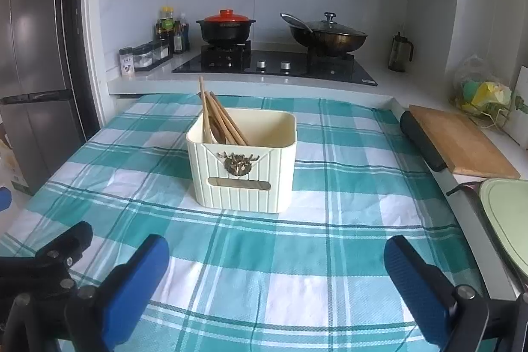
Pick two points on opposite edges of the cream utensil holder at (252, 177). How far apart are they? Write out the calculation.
Actual span ≈ 15.5 cm
Edge pixels: (188, 155), (294, 163)
Span in the image = sqrt((294 - 188)^2 + (163 - 155)^2) = 106 px
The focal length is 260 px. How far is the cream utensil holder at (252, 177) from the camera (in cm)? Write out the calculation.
Depth = focal length * actual span / span in the image = 260 * 15.5 / 106 = 38.0 cm
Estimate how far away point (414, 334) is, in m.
0.24
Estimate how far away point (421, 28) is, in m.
0.94
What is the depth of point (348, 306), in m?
0.29
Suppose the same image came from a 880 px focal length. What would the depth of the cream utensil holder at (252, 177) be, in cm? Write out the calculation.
Depth = focal length * actual span / span in the image = 880 * 15.5 / 106 = 128.7 cm
